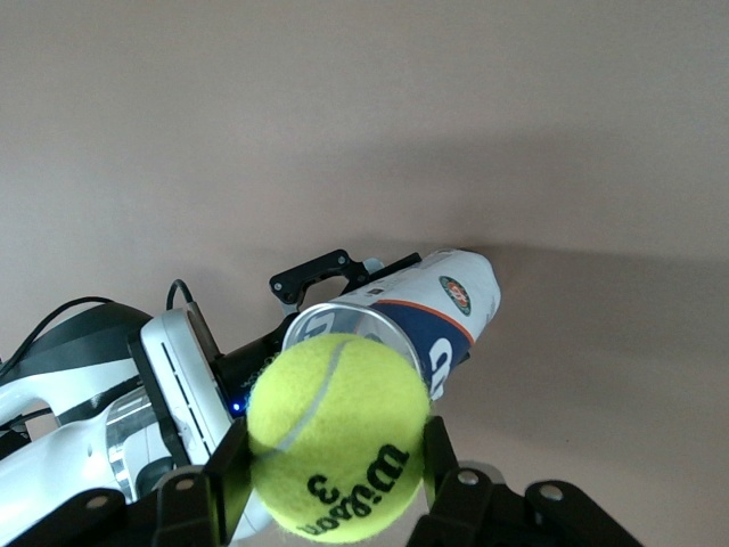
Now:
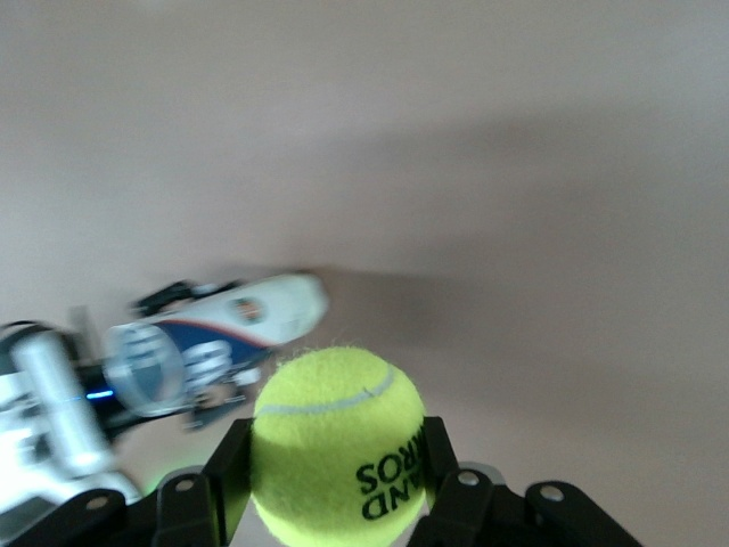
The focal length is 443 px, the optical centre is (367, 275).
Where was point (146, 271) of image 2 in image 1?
[235, 245]
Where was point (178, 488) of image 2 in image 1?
on the gripper
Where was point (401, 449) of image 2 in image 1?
moved
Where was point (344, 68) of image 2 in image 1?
out of view
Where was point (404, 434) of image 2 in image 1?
moved
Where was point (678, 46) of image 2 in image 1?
out of view
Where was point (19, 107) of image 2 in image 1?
[88, 40]
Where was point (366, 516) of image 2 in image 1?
moved
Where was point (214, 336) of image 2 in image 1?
[441, 329]
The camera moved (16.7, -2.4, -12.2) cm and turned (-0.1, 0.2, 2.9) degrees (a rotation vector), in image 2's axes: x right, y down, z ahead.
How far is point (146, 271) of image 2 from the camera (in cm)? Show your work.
Match in image 1: (235, 245)
Lens distortion: small
Corrected for the turn = (235, 245) rotated by (0.1, -0.2, -2.9) degrees = (232, 251)
Shift in x = 232 - 146 = 86 px
Pixels from centre = 232 - 367 = -135 px
Depth = (focal length * move right - pixels from centre * move ahead) / shift = (443 * 16.7 - (-135) * (-12.2)) / 86 = (7398.1 - 1647) / 86 = 5751.1 / 86 = 66.9 cm
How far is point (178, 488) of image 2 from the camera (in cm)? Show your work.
Match in image 1: it moves with the camera, so can't triangulate
Estimated depth: about 11.0 cm
